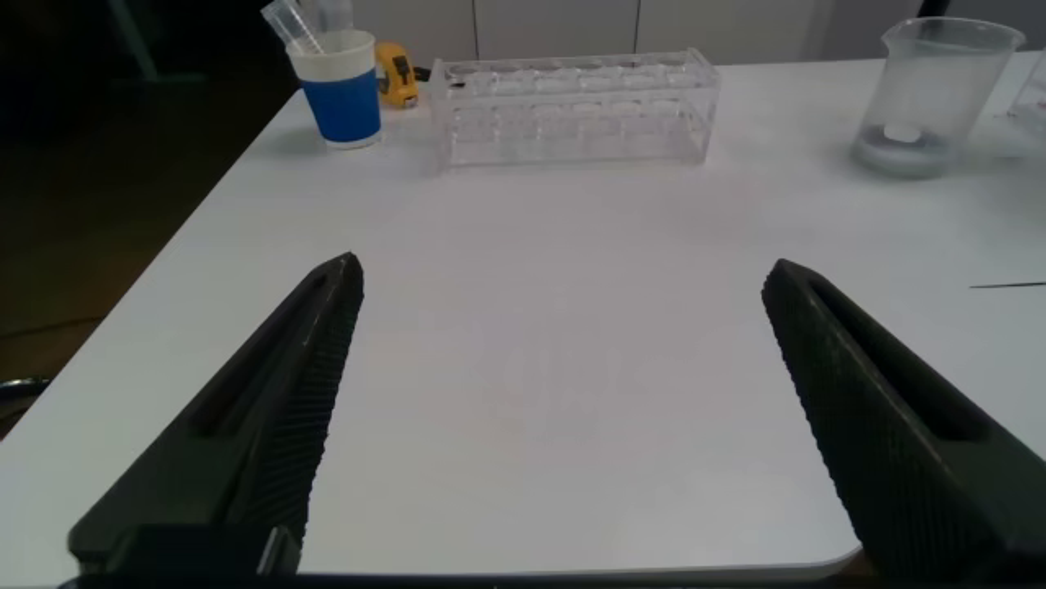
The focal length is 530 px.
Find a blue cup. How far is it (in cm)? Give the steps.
Location: (335, 74)
Endpoints: (329, 39), (358, 146)
Size in pixels = sqrt((358 - 329)^2 + (146 - 39)^2) = 111 px
Real size: about 9.9 cm
Depth = focal length * real size / size in pixels = 530 * 9.9 / 111 = 47.3 cm
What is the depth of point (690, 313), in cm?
32.3
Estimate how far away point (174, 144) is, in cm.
226.5
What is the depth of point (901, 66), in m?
0.393
